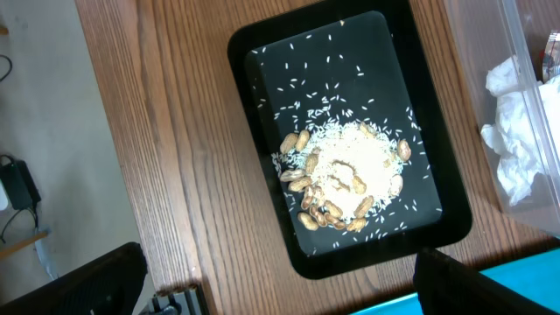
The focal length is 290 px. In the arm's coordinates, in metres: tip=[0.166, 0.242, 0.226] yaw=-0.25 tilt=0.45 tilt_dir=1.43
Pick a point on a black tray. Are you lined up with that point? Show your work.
Black tray: at (376, 40)
Going straight down, the gripper lands at: (290, 185)
Gap right in the image: about 0.095 m
Gap up in the image: about 0.164 m
Image right, in the arm's axes = (cos(yaw), sin(yaw)) = (cos(-0.25), sin(-0.25)) = (0.969, -0.247)
Image up, in the arm's axes = (-sin(yaw), cos(yaw)) = (0.247, 0.969)
Move = gap right * image right + gap up * image up = 0.095 * (0.969, -0.247) + 0.164 * (0.247, 0.969) = (0.133, 0.135) m
New position = tip + move = (0.166, 0.242) + (0.133, 0.135) = (0.299, 0.377) m
Length of the move = sqrt(0.133^2 + 0.135^2) = 0.190 m
Lined up (within 0.02 m)? 0.190 >= 0.02, so no
